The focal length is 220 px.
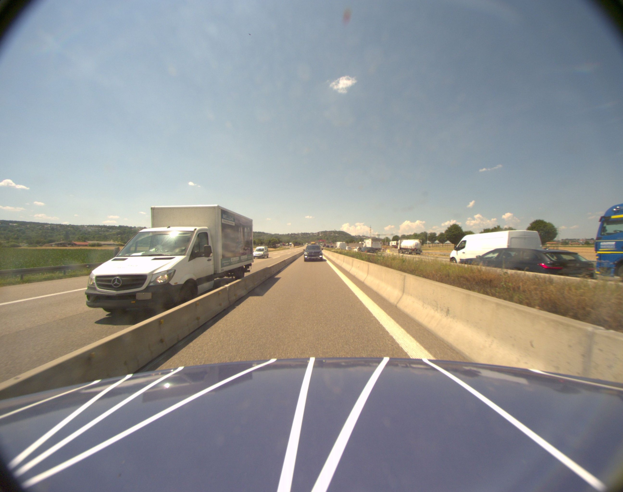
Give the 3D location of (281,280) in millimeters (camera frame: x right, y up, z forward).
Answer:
(-1559, -1604, 10809)

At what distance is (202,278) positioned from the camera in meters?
6.33

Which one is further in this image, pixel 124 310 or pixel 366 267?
pixel 366 267

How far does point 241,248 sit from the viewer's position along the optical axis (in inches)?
371

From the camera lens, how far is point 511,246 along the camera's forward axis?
466 inches

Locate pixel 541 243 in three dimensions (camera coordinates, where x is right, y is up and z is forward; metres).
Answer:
(11.54, 0.24, 11.03)

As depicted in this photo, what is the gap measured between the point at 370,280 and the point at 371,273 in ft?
0.89

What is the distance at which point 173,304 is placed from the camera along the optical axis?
5076mm

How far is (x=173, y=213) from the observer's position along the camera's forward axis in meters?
7.23

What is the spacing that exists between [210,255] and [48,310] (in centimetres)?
519

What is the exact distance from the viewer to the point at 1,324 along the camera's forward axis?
17.3 feet

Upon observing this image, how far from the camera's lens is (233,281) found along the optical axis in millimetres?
10972

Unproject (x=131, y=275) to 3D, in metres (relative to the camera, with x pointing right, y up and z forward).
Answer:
(-4.06, -0.62, 4.91)

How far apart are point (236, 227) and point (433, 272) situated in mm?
7249

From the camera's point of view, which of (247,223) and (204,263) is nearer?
(204,263)

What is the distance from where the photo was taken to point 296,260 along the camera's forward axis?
1042 inches

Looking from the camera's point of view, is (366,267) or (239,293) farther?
(366,267)

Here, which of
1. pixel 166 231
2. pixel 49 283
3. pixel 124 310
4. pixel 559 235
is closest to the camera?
pixel 124 310

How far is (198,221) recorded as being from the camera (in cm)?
720

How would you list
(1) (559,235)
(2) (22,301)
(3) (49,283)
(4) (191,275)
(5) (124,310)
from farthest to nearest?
(3) (49,283) → (1) (559,235) → (2) (22,301) → (4) (191,275) → (5) (124,310)

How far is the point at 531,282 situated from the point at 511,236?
9140 millimetres

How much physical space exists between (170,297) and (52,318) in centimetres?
363

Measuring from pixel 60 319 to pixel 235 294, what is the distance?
4.28 metres
